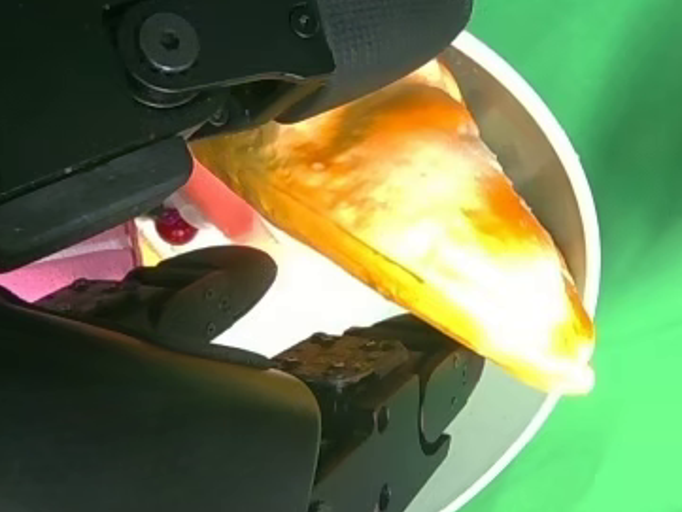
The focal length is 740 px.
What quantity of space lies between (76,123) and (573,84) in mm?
212

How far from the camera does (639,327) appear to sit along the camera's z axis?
0.34 m

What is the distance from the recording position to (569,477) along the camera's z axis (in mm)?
402

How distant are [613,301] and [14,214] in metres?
0.30

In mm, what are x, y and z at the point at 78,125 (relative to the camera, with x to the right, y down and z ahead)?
(-27, -14, 75)

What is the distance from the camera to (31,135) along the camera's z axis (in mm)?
72

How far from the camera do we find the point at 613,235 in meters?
0.30

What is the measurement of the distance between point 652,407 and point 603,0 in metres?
0.23

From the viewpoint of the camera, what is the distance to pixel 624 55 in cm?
25.0

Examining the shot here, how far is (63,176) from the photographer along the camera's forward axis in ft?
0.25

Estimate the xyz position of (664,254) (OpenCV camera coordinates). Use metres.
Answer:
(0.139, -0.001, 0.316)

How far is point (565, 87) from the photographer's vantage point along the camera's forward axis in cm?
25.2

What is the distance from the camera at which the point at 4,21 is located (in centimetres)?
7.1

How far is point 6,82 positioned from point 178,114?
18 millimetres

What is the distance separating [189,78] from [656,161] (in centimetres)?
24.8

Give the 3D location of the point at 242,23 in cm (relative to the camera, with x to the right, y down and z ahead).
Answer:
(-1.1, -2.7, 8.4)

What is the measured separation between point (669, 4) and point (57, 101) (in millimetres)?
228

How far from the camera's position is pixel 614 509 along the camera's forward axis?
1.428 feet
